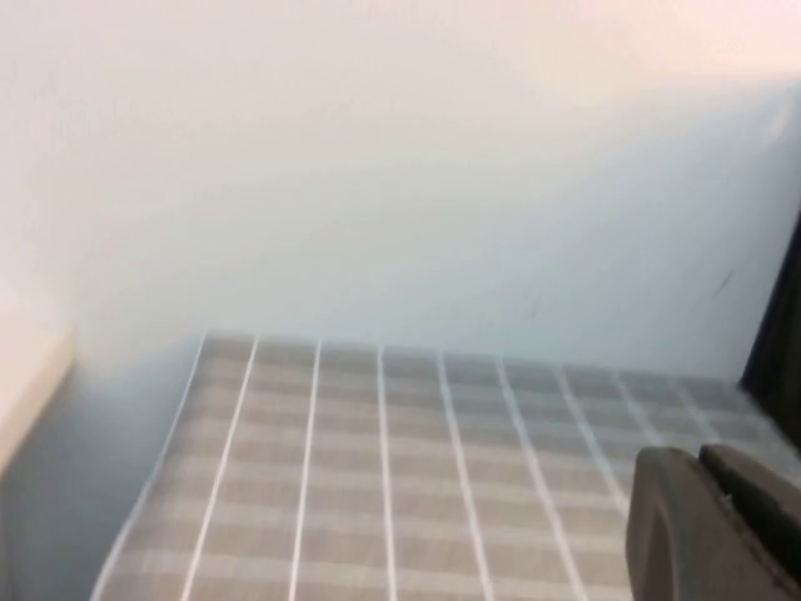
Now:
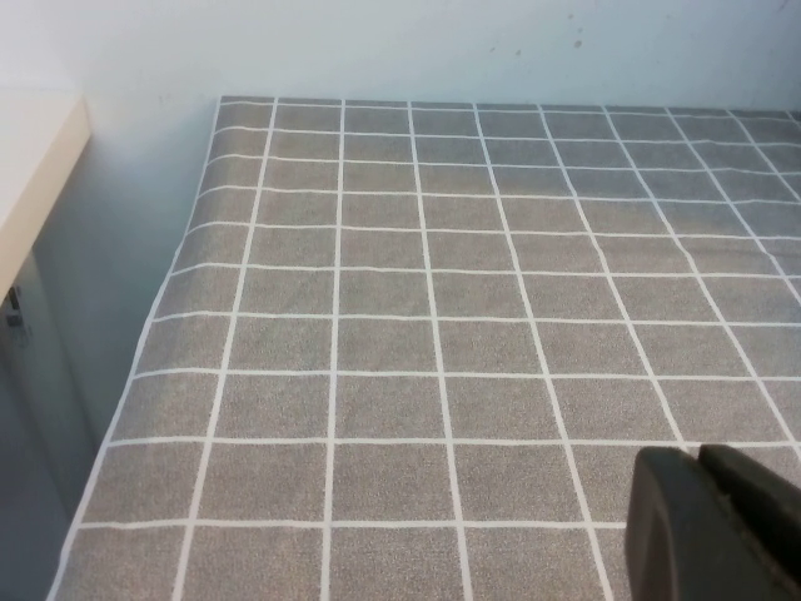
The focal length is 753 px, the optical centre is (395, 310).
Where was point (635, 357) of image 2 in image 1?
out of view
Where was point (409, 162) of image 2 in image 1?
[377, 408]
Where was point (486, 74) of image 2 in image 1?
[452, 328]
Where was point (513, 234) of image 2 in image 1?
[472, 494]
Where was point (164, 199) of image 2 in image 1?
[136, 419]
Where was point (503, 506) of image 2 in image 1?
out of view
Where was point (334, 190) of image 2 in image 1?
[304, 433]
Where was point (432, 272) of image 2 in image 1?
[392, 528]
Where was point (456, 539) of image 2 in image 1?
out of view
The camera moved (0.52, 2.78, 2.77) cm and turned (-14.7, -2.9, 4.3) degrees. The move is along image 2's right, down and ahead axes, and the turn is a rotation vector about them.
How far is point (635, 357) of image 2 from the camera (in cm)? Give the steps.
Same point in image 1: out of view, so can't triangulate
Depth ≈ 33.8 cm
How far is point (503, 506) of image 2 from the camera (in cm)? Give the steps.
Same point in image 1: out of view, so can't triangulate
Depth ≈ 27.2 cm
